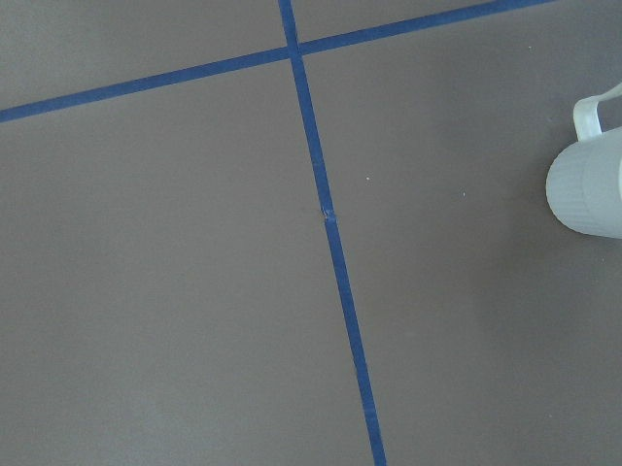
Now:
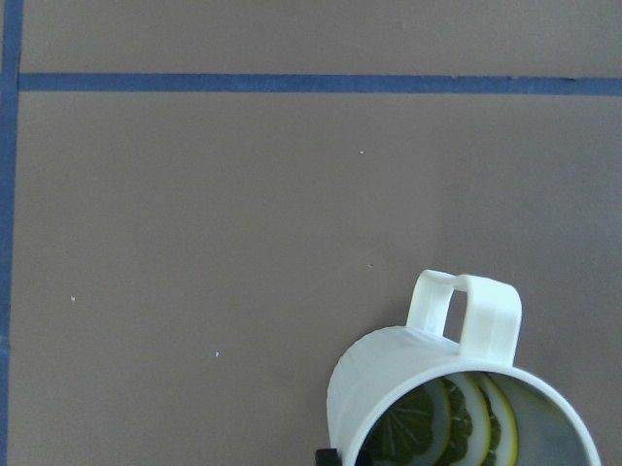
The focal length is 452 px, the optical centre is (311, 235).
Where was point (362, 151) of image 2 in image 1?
[529, 46]
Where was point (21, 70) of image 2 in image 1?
[299, 41]
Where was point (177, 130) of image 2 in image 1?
[408, 58]
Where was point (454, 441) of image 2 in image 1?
out of view
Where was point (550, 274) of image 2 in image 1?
out of view
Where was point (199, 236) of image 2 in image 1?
[436, 123]
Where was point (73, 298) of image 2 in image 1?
[367, 178]
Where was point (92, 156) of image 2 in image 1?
[358, 87]
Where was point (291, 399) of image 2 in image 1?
[514, 212]
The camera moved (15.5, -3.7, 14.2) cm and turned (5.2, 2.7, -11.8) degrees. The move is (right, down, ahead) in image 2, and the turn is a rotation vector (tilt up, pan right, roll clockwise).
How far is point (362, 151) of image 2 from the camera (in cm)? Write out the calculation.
Same point in image 1: (529, 46)
Lens distortion: small
With the camera's turn undone = (529, 46) rotated by (-5.2, -2.7, 11.8) degrees = (526, 139)
Shift in x = 526 - 362 = 164 px
Pixels from centre = 526 - 311 = 215 px
Depth = (focal length * move right - pixels from centre * move ahead) / shift = (452 * 15.5 - 215 * 14.2) / 164 = (7006 - 3053) / 164 = 3953 / 164 = 24.1 cm
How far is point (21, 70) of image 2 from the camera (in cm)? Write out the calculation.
Same point in image 1: (299, 41)
Lens distortion: small
With the camera's turn undone = (299, 41) rotated by (-5.2, -2.7, 11.8) degrees = (313, 87)
Shift in x = 313 - 21 = 292 px
Pixels from centre = 313 - 311 = 2 px
Depth = (focal length * move right - pixels from centre * move ahead) / shift = (452 * 15.5 - 2 * 14.2) / 292 = (7006 - 28.4) / 292 = 6977.6 / 292 = 23.9 cm
